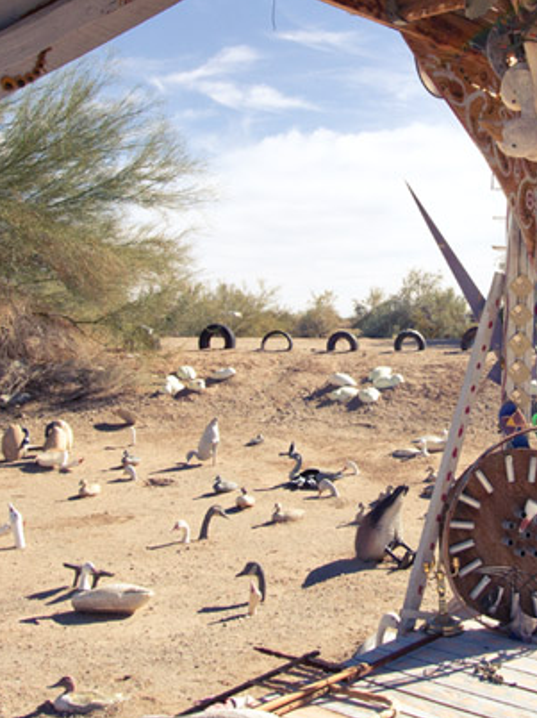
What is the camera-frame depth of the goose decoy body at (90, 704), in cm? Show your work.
Edges: (52, 684), (116, 707)
Physical span across the line of sight ≈ 34.6 cm
Span in the image = √((116 − 52)² + (707 − 684)²) = 68 px
Focal length ≈ 940 px
Distance from the camera = focal length × physical span / span in the image = 940 × 34.6 / 68 = 478.3 cm
